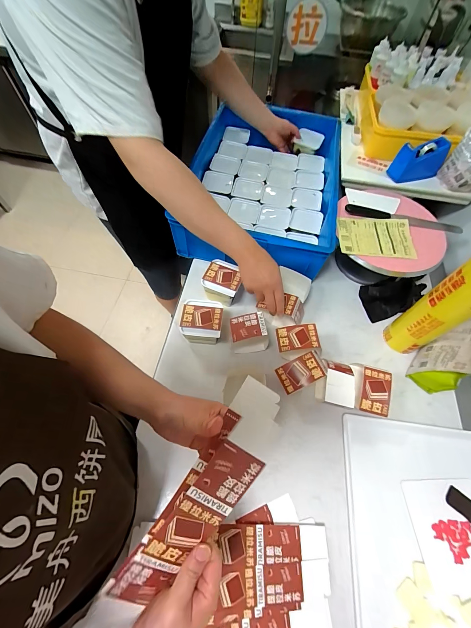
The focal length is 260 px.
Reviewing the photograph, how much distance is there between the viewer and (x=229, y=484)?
0.310m

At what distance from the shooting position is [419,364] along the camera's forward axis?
61.7 centimetres

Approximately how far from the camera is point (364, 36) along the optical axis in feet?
5.280

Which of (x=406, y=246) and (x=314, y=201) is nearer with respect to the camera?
(x=406, y=246)

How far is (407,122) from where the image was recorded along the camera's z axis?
769 millimetres

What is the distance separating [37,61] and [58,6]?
0.477 feet

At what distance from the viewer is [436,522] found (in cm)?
50.3

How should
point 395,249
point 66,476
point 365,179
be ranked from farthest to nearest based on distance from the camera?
point 365,179, point 395,249, point 66,476

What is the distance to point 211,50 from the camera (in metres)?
0.749

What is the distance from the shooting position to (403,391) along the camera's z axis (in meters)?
0.640

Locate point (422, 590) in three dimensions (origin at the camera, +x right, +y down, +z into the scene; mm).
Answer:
(326, 482, 456)

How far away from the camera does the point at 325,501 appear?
0.519 metres

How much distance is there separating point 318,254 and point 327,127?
2.001 ft

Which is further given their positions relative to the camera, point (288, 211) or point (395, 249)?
point (288, 211)

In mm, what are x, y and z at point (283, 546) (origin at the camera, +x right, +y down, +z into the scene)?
(85, 417, 468)

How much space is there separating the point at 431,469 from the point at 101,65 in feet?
3.107

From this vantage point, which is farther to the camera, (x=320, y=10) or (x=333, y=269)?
(x=320, y=10)

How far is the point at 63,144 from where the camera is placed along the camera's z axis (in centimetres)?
65.9

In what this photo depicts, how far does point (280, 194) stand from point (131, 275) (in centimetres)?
120.9

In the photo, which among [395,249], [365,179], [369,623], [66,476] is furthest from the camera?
[365,179]

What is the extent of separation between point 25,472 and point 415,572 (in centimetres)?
64.6

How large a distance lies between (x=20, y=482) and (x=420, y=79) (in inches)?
53.83

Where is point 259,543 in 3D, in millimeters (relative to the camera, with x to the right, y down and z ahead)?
(43, 410, 468)
